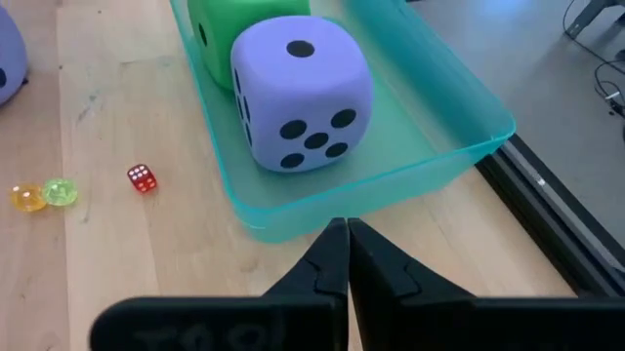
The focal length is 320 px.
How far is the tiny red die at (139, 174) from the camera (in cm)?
22.5
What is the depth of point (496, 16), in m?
2.019
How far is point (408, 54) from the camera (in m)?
0.293
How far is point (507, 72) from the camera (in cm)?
171.0
